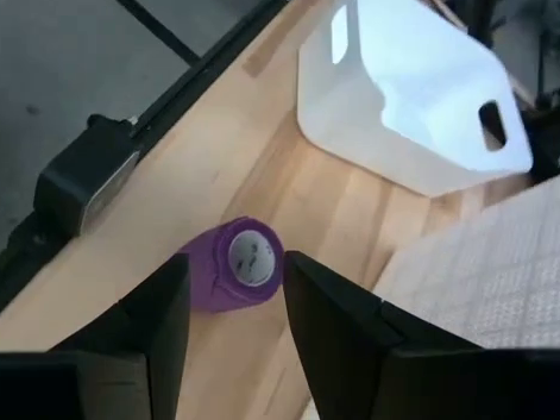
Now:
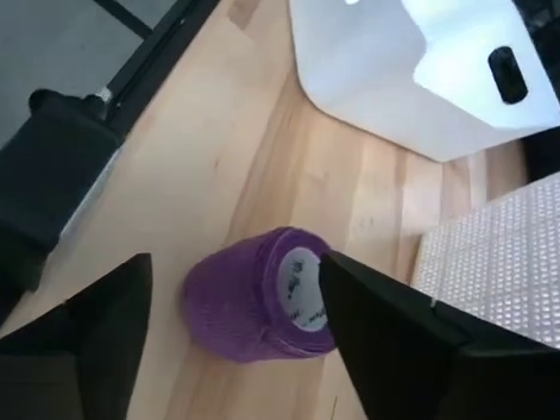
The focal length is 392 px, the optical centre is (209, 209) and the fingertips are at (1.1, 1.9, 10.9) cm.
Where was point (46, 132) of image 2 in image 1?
[95, 140]
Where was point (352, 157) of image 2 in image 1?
[337, 184]
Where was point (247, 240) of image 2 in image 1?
[220, 226]
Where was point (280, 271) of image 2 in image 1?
[233, 243]
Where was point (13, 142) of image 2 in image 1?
[74, 143]
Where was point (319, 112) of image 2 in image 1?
[312, 146]
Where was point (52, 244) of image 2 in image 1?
[86, 203]
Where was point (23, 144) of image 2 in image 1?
[81, 145]
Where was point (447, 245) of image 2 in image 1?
[416, 261]
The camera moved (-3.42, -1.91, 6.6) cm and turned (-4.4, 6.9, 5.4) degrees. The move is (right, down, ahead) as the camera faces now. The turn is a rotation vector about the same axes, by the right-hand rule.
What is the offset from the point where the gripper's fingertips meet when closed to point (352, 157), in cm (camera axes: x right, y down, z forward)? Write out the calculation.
Match in image 1: (337, 184)
Lens distortion: small
Corrected for the turn = (337, 184) rotated by (4.4, -6.9, -5.4) degrees = (283, 145)
Parallax in x = 283 − 352 = -69 px
Pixels from centre = 283 − 209 = 74 px
Depth = (focal length × move right − pixels from centre × move ahead) / parallax = (392 × (-3.42) − 74 × 6.6) / (-69) = (-1340.64 − 488.4) / (-69) = -1829.04 / (-69) = 26.5 cm
Right of the camera = (x − centre x) × depth / focal length = (352 − 209) × 26.5 / 392 = 9.7 cm
Down from the camera = (y − centre y) × depth / focal length = (157 − 209) × 26.5 / 392 = -3.5 cm
Offset = (right, down, depth) − fingertips = (9.7, -3.5, 26.5) − (1.1, 1.9, 10.9) = (8.6, -5.4, 15.6) cm
Between the fingers? no
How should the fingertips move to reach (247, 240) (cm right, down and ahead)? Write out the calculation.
Match in image 1: (220, 226)
Lens distortion: small
Corrected for the turn = (220, 226) rotated by (4.4, -6.9, -5.4) degrees = (173, 197)
Parallax in x = 173 − 247 = -74 px
Pixels from centre = 173 − 209 = -36 px
Depth = (focal length × move right − pixels from centre × move ahead) / parallax = (392 × (-3.42) − (-36) × 6.6) / (-74) = (-1340.64 − (-237.6)) / (-74) = -1103.04 / (-74) = 14.9 cm
Right of the camera = (x − centre x) × depth / focal length = (247 − 209) × 14.9 / 392 = 1.4 cm
Down from the camera = (y − centre y) × depth / focal length = (240 − 209) × 14.9 / 392 = 1.2 cm
Offset = (right, down, depth) − fingertips = (1.4, 1.2, 14.9) − (1.1, 1.9, 10.9) = (0.3, -0.7, 4.0) cm
Between the fingers? no
